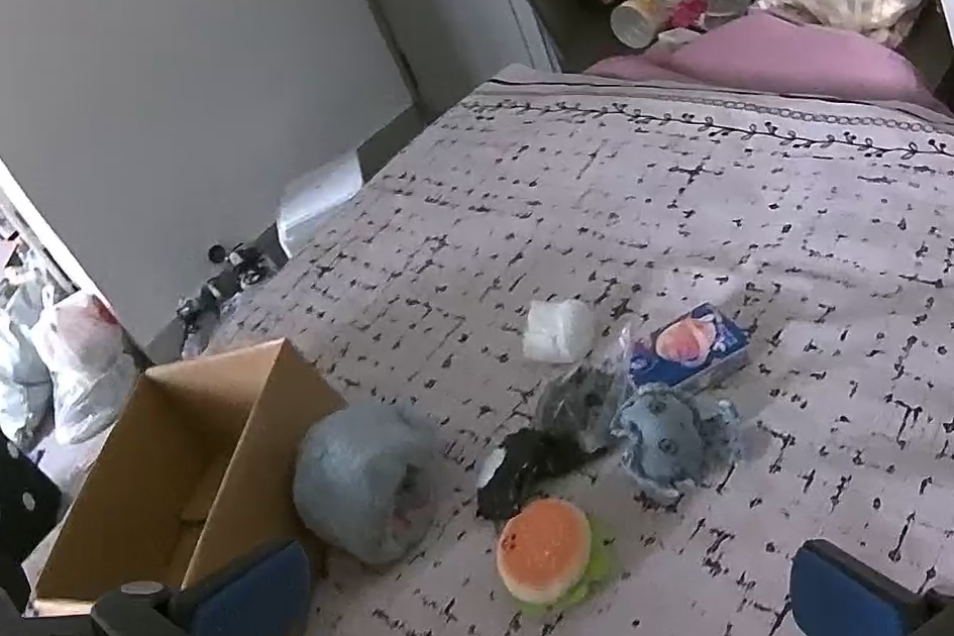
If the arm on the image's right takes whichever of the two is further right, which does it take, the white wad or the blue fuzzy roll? the white wad
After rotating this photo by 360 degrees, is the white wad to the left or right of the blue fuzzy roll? right
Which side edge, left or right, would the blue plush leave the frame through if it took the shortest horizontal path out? right
